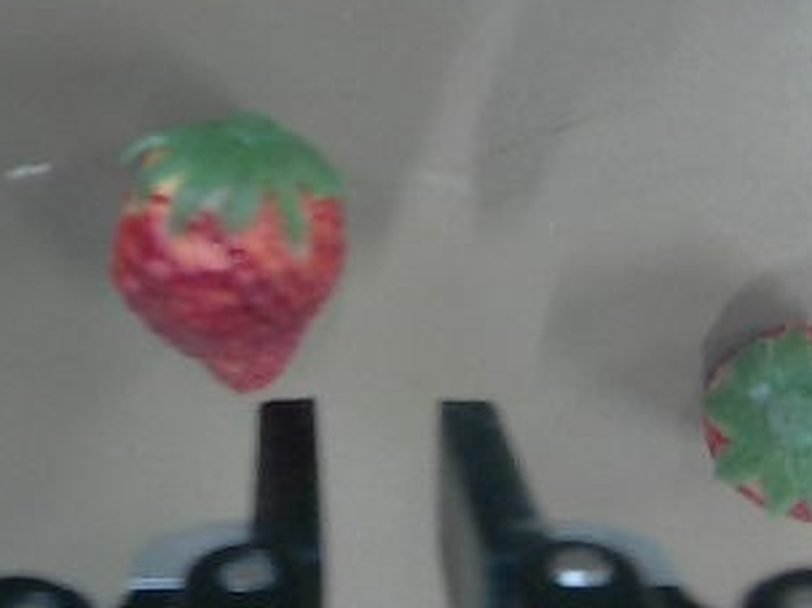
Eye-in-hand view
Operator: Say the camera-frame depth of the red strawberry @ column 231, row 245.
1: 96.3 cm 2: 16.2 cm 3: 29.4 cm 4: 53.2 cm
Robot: 2
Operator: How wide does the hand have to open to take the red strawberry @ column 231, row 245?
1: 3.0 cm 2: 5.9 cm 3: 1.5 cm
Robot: 1
